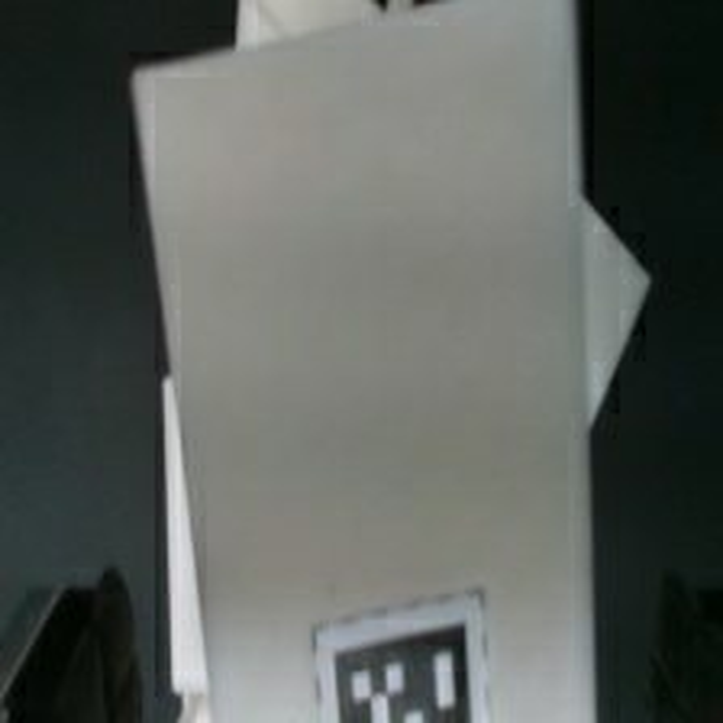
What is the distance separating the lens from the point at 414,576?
7.5 cm

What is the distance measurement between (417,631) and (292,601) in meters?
0.019

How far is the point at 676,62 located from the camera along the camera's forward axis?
23.5cm

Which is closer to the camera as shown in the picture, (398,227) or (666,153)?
(398,227)

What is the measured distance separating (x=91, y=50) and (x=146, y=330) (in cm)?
7.5

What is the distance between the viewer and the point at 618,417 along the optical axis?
0.255 m

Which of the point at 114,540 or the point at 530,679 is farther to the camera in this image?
the point at 114,540

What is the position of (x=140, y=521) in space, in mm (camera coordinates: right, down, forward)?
(-113, 47, 256)

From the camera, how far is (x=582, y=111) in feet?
0.782

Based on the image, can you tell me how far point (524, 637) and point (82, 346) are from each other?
237 mm

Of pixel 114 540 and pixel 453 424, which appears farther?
pixel 114 540

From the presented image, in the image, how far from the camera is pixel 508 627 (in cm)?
7.6

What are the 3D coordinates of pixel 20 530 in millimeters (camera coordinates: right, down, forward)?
(-175, 50, 258)

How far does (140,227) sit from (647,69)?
239 mm

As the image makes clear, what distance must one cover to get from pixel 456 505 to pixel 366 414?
0.015 m

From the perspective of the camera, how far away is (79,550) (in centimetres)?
25.7

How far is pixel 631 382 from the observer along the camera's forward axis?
0.253 meters

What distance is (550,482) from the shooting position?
74mm

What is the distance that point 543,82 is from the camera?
2.65 inches

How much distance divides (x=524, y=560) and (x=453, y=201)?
0.103 feet

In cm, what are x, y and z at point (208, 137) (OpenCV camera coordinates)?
(-2.1, -1.6, 6.7)
